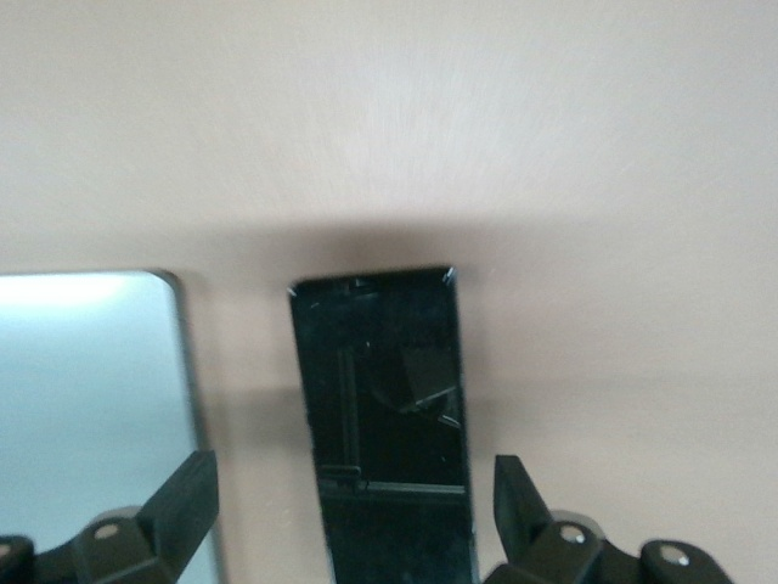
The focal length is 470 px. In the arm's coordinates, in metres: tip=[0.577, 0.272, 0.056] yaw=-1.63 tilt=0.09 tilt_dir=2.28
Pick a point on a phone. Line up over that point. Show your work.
Phone: pixel (387, 415)
Spot straight below the gripper: (372, 415)
Offset right in the image ≈ 0.006 m
Offset up in the image ≈ -0.001 m
Image right, in the arm's axes = (cos(yaw), sin(yaw)) = (cos(-1.63), sin(-1.63)) = (-0.059, -0.998)
Image up, in the arm's axes = (-sin(yaw), cos(yaw)) = (0.998, -0.059)
Move = offset right · image right + offset up · image up = 0.006 · (-0.059, -0.998) + (-0.001) · (0.998, -0.059) = (-0.001, -0.006) m
Goal = tip + move = (0.577, 0.272) + (-0.001, -0.006) = (0.576, 0.266) m
Length of the move = √((-0.001)² + (-0.006)²) = 0.006 m
Already lined up (within 0.02 m)? 0.006 < 0.02, so yes
